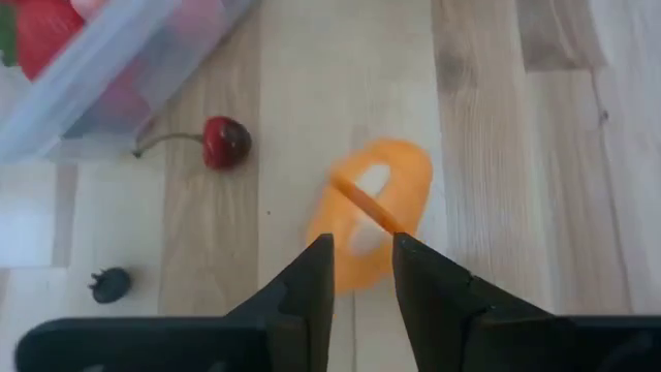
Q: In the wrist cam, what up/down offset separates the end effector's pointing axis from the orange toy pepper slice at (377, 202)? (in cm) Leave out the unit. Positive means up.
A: +0.9
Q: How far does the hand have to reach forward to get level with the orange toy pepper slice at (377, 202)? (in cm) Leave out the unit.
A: 1.5
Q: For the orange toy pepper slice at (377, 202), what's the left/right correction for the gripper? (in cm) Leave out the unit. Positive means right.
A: +0.5
